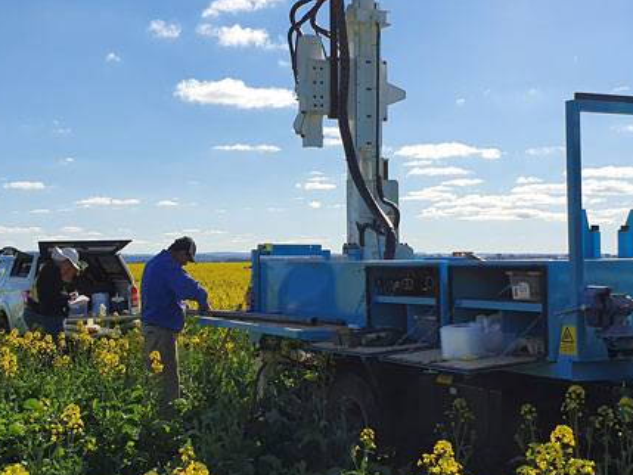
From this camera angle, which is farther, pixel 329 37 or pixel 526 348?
pixel 329 37

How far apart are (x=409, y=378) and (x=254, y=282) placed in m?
2.52

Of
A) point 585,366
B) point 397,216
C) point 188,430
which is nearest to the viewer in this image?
point 585,366

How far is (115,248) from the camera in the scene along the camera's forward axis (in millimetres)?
13952

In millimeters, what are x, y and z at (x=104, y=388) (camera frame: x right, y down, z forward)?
(-2217, 1577, 8806)

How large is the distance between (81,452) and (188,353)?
359cm

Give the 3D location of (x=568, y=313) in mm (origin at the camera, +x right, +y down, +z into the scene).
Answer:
(1551, 470, 5387)

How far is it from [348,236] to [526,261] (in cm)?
361

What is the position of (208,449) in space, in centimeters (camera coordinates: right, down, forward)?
(-83, 162, 650)

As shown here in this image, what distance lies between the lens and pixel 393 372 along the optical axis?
7179mm

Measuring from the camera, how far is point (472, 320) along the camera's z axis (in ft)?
20.7

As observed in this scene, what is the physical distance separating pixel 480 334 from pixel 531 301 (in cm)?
46

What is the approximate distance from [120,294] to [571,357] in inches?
386

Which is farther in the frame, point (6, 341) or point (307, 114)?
point (6, 341)

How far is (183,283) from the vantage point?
27.6 feet

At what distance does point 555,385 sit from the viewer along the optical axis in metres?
6.11

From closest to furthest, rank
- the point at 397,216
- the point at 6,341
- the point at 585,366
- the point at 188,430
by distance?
the point at 585,366
the point at 188,430
the point at 397,216
the point at 6,341

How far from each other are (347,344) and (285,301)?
1811 millimetres

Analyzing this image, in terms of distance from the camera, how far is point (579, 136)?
18.5 feet

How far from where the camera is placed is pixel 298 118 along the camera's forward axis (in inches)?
355

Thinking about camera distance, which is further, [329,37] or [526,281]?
[329,37]

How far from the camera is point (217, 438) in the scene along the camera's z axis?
7043mm

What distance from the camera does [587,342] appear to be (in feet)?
17.8
